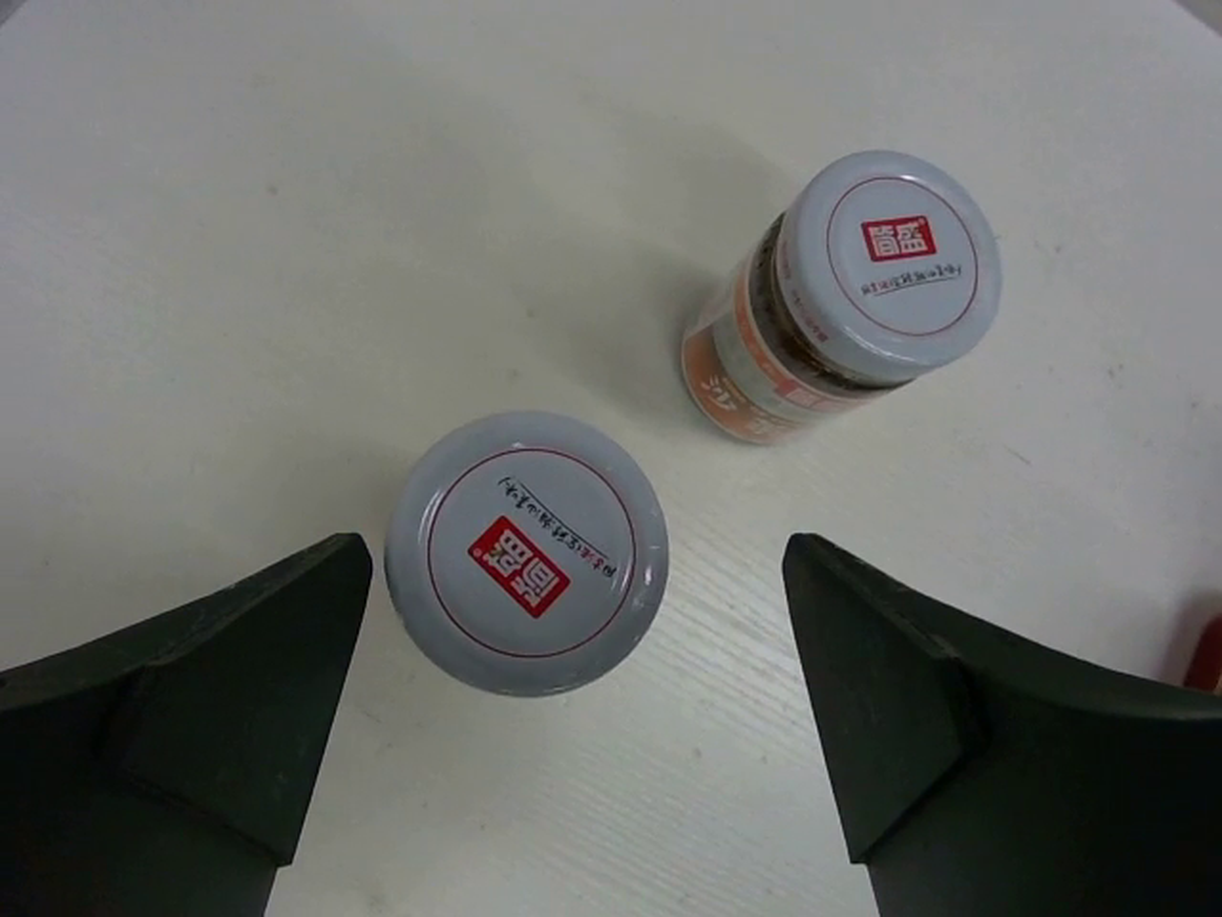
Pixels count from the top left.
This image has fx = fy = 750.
Jaw opening for the short lilac-lidded jar? Tell me briefly.
The short lilac-lidded jar measures 6 cm across.

